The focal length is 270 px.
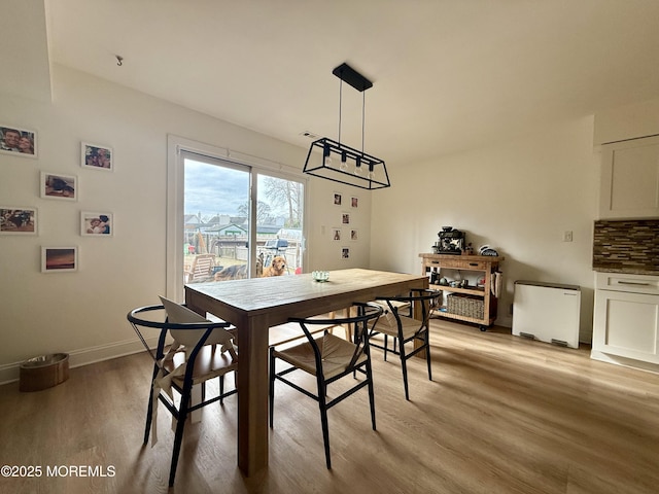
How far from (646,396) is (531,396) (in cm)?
87

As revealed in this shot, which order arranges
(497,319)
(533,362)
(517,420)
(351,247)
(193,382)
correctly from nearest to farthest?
(193,382), (517,420), (533,362), (497,319), (351,247)

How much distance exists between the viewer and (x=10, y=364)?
201 cm

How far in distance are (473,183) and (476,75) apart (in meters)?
1.97

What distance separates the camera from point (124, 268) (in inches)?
97.8

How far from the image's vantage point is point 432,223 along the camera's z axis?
429 centimetres

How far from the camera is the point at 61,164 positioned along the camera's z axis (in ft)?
7.12

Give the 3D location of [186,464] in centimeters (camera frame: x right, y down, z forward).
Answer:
(-70, 107, 132)

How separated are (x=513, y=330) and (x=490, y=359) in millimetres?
972

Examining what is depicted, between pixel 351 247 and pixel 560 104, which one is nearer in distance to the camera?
pixel 560 104

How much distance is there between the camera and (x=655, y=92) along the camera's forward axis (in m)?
2.36

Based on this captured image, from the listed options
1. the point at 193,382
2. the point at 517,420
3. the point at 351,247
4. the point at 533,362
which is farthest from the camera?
the point at 351,247

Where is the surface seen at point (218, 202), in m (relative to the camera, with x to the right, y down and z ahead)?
(-1.29, -0.52, 3.13)

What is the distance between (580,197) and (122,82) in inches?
190

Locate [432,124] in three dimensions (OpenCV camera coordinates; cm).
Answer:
(119, -141, 309)

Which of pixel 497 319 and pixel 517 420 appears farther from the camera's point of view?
pixel 497 319

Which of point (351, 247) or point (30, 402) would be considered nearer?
point (30, 402)

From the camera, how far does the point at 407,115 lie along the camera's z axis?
2910 millimetres

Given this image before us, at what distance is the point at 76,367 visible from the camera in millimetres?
2238

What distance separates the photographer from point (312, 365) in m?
1.42

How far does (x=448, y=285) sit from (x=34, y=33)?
432cm

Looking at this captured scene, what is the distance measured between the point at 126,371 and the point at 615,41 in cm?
431

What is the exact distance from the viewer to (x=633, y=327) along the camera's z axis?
241 cm
